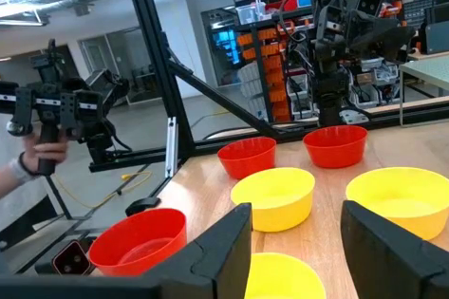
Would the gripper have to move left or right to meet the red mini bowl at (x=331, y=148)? Right.
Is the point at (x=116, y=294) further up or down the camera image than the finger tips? Down.
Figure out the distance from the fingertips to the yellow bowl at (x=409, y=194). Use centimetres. About 34.8cm.
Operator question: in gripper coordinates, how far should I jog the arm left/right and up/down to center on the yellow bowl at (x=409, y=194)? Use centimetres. Right by 18.1cm, then down by 12.7cm.
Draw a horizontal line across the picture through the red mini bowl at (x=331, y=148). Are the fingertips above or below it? Below.
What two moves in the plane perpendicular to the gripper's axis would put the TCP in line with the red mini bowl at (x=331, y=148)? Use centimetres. Right by 10.4cm, then down by 10.9cm.
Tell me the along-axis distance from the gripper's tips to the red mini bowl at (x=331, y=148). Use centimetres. About 40.5cm.
